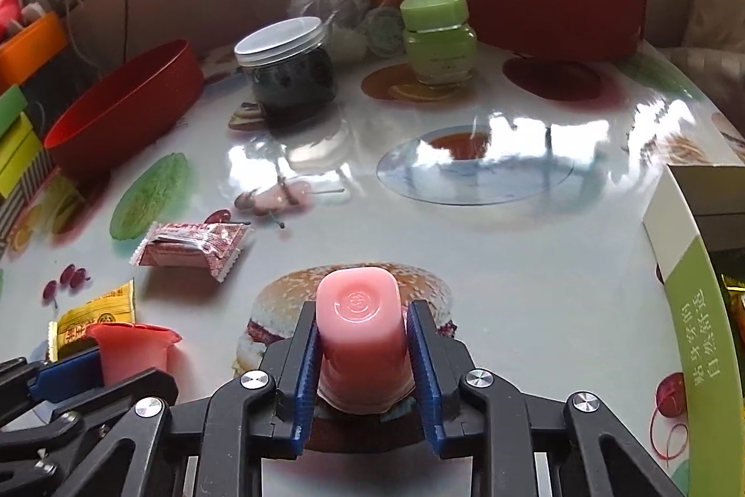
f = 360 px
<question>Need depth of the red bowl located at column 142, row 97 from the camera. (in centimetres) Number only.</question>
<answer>27.1</answer>
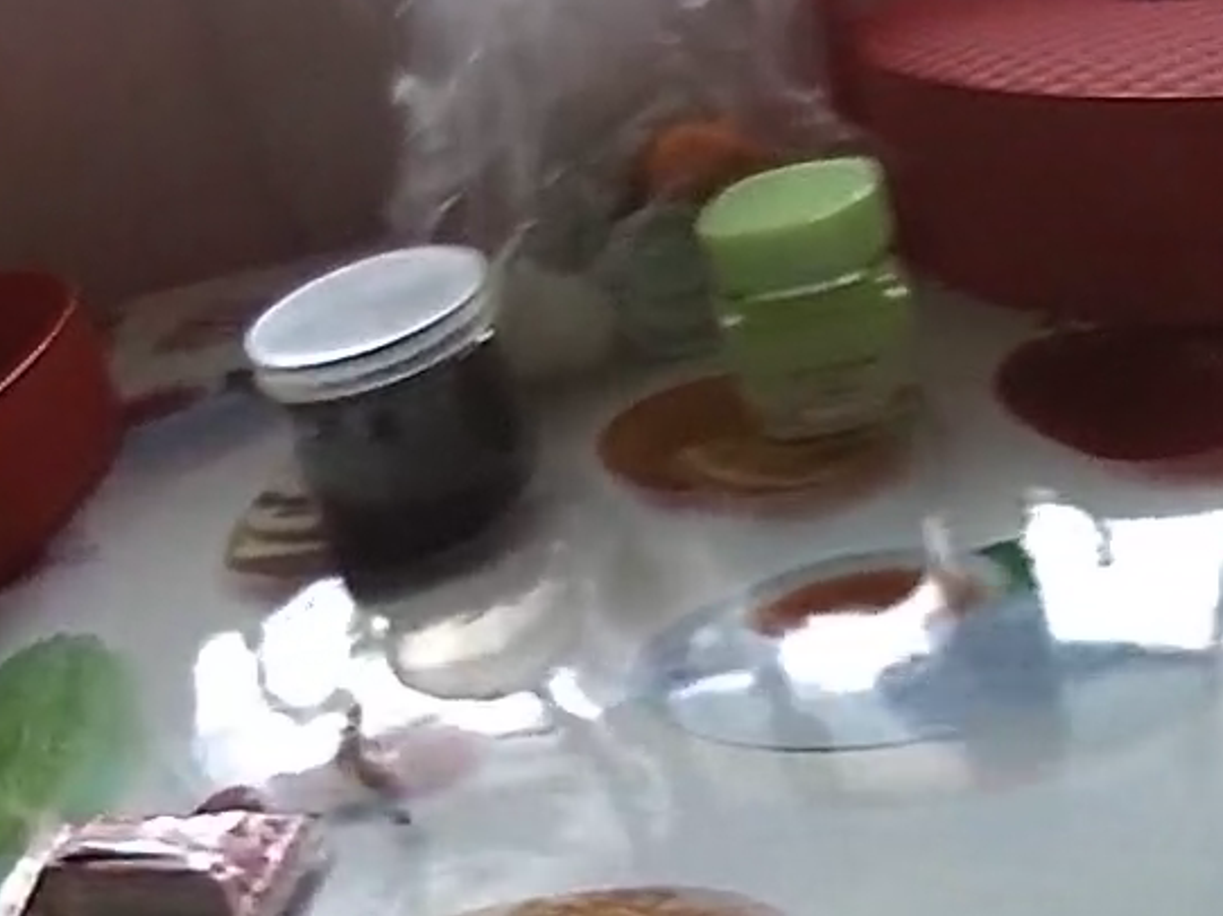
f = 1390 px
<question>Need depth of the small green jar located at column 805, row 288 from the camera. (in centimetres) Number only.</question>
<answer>35.0</answer>
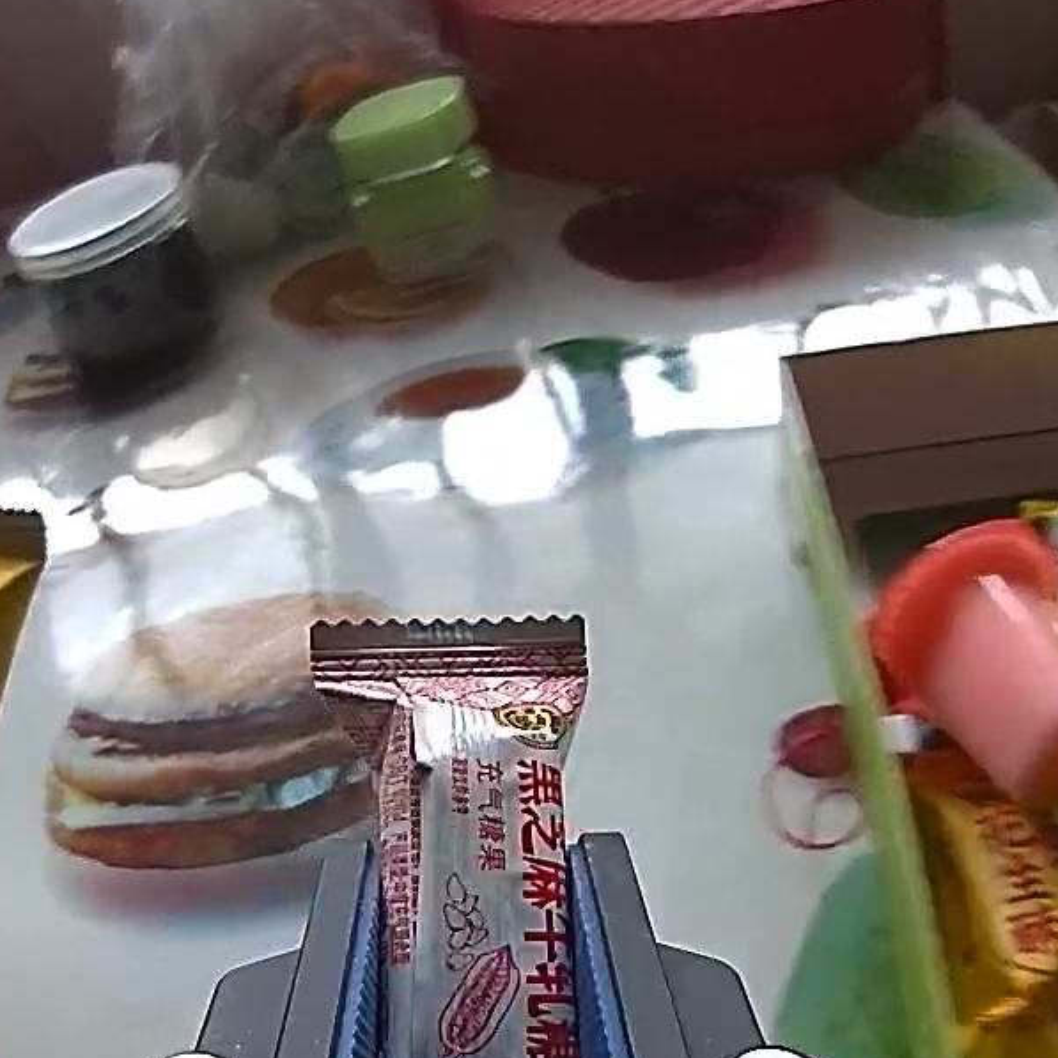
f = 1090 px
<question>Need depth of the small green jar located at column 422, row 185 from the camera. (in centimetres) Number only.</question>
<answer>36.5</answer>
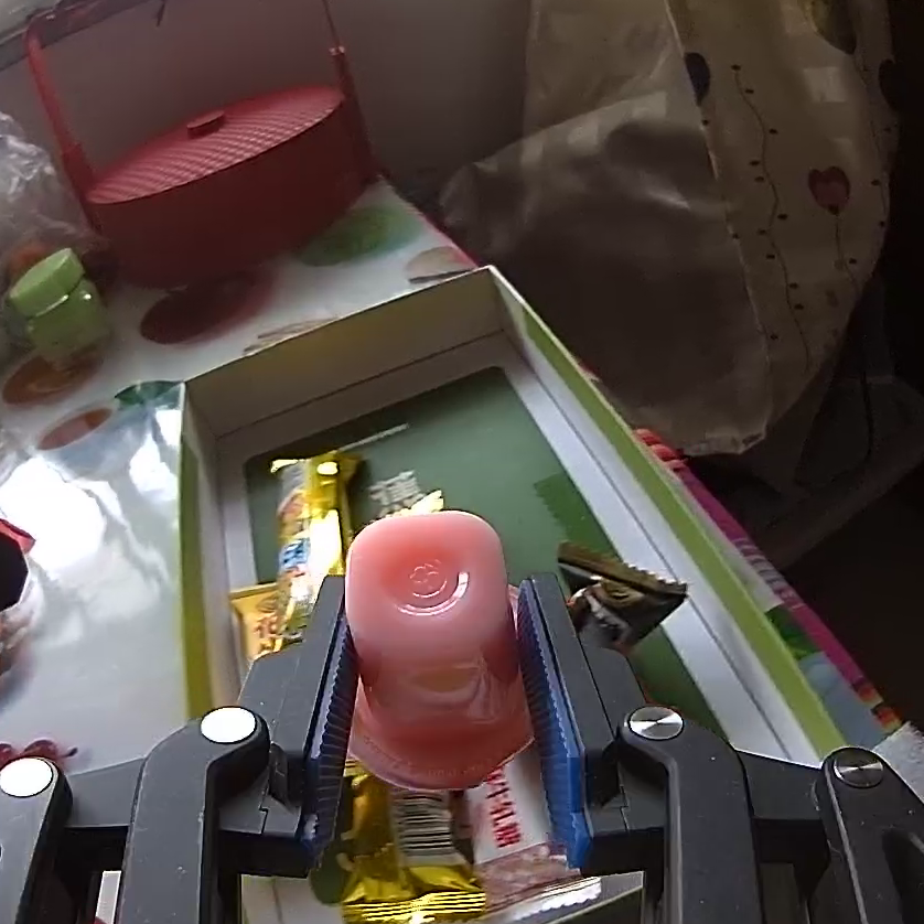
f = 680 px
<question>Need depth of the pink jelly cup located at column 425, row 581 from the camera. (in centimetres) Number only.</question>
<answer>9.8</answer>
